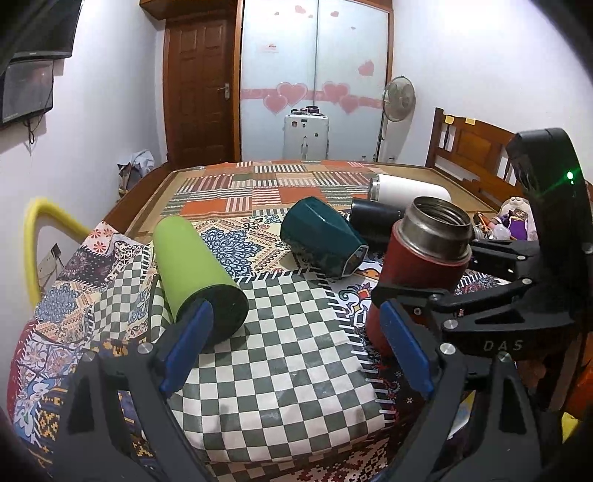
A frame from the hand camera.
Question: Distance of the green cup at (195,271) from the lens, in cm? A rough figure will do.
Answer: 17 cm

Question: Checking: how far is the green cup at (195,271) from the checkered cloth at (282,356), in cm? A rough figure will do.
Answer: 10 cm

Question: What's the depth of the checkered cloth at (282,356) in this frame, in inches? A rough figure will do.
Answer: 7 in

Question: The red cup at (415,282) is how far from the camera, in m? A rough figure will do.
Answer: 0.12 m

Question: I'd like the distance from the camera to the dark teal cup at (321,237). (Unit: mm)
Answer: 239 mm

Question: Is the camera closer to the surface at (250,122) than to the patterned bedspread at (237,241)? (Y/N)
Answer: N

